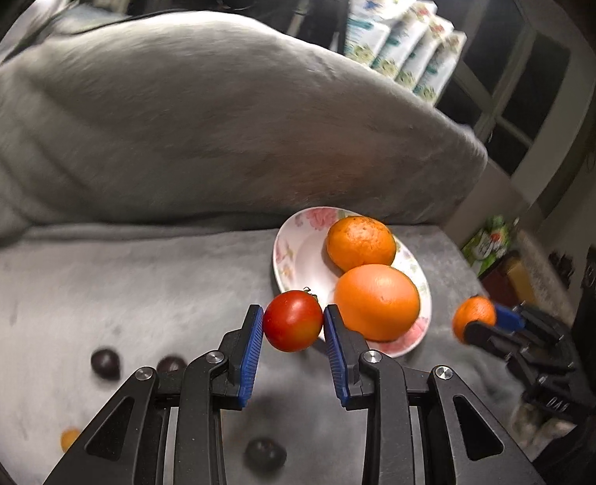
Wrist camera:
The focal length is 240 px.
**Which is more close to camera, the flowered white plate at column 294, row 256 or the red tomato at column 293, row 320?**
red tomato

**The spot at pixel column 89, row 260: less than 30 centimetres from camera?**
Yes

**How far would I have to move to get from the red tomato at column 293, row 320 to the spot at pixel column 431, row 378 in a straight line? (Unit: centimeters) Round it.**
7

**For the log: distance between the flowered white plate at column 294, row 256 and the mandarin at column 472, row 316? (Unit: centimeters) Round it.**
16

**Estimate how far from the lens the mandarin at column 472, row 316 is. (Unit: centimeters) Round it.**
13

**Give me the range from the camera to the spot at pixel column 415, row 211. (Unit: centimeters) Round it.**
36

